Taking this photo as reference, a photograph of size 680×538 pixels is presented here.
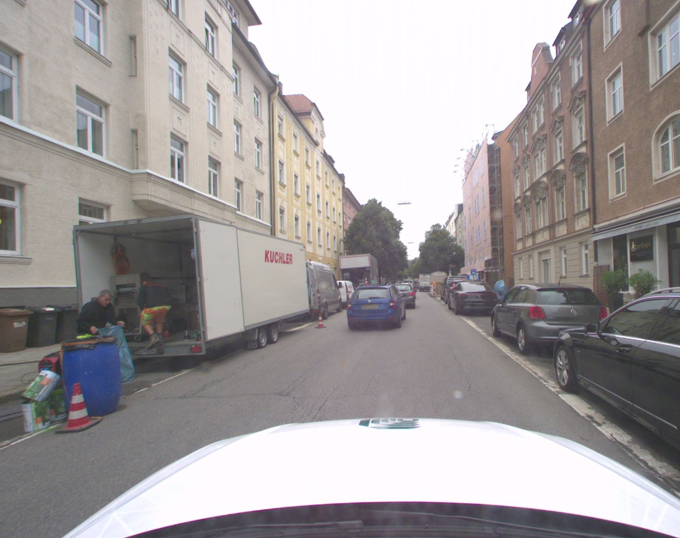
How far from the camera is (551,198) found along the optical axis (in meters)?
21.7

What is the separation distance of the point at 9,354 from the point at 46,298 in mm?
2030

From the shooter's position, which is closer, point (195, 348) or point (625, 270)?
point (195, 348)

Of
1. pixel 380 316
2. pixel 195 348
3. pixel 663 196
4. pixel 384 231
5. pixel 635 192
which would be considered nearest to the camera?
pixel 195 348

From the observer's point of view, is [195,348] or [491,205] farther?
[491,205]

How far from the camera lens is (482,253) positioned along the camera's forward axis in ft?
127

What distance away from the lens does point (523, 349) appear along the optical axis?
6.94m

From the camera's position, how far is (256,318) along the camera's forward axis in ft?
29.7

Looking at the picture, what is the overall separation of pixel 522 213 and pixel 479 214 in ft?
39.4

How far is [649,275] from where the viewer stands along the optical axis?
12.4m

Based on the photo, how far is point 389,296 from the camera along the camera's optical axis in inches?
438

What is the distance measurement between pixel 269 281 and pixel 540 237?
21460 mm

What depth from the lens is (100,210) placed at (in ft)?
46.5

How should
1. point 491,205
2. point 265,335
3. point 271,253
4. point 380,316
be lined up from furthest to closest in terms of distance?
point 491,205
point 380,316
point 271,253
point 265,335

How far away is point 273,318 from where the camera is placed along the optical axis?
32.5 ft

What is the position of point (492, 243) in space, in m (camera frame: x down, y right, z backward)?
(-2.88, 17.84, -40.56)

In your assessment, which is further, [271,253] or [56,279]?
[56,279]

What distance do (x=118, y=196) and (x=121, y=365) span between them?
11269mm

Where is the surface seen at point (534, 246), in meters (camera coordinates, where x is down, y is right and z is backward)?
(-1.60, 14.21, -25.08)

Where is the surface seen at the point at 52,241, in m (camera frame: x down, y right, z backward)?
(-0.79, -8.36, -11.94)

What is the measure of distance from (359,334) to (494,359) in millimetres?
4636

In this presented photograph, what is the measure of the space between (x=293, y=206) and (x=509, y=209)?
67.8 ft

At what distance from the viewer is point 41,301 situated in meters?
11.5
